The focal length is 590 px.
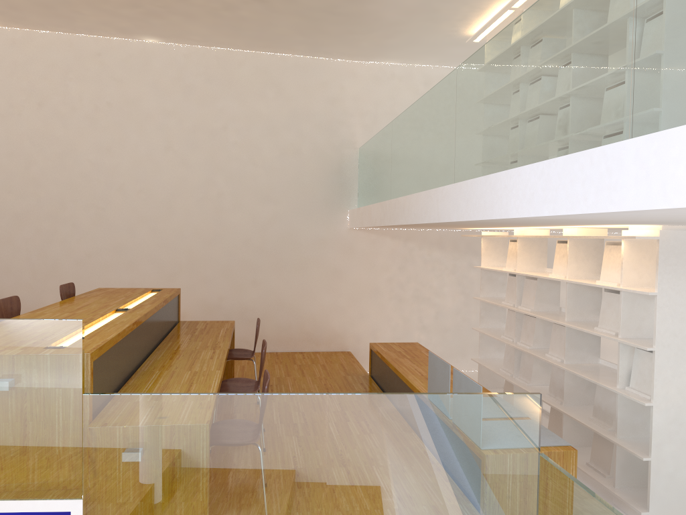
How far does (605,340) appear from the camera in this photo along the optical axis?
7.99 m

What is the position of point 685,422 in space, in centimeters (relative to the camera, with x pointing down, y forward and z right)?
(99, 356, 205)

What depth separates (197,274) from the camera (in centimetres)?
718

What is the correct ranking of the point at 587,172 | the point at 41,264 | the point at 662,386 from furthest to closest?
the point at 41,264
the point at 662,386
the point at 587,172

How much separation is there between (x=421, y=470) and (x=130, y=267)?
17.5 feet

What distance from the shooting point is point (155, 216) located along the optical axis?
7.08m

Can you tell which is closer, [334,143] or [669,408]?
[669,408]

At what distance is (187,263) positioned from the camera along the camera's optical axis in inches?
282

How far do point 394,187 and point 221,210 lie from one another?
103 inches

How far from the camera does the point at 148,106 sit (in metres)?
7.02

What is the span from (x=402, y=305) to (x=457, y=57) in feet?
10.2

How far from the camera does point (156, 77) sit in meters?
7.02

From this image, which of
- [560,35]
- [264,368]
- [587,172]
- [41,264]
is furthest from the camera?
[41,264]

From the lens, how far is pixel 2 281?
6865 millimetres

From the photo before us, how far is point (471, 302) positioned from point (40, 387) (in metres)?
5.96

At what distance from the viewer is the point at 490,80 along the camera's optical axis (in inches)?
127

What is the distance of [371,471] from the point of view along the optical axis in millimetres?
2618

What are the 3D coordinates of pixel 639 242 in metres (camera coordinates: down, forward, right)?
(-0.10, 3.84, 1.92)

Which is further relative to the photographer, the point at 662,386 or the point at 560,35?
the point at 662,386

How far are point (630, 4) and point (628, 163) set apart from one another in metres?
0.60

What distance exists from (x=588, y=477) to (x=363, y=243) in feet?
12.8

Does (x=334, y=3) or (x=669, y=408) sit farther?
(x=334, y=3)

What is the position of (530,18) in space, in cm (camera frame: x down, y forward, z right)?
(-111, 276, 87)
